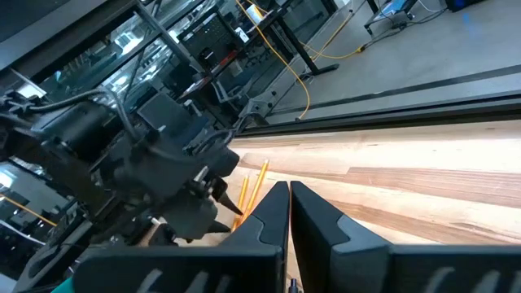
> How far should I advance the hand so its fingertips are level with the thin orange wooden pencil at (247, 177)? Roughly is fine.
~15 inches
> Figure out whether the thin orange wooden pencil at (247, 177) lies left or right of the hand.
left
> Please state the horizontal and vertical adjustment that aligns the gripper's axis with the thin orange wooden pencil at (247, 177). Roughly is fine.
left: 2 inches and down: 8 inches
